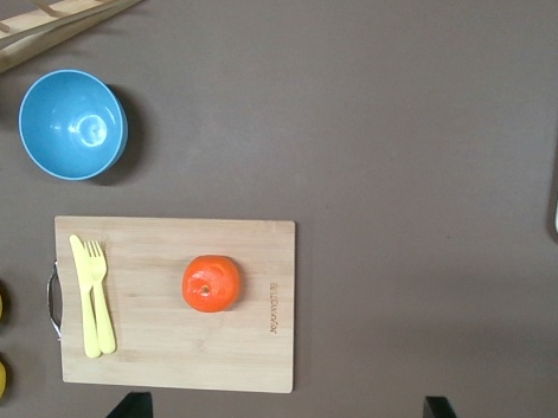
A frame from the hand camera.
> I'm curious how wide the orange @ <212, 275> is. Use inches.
2.8
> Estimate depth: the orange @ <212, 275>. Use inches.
22.5
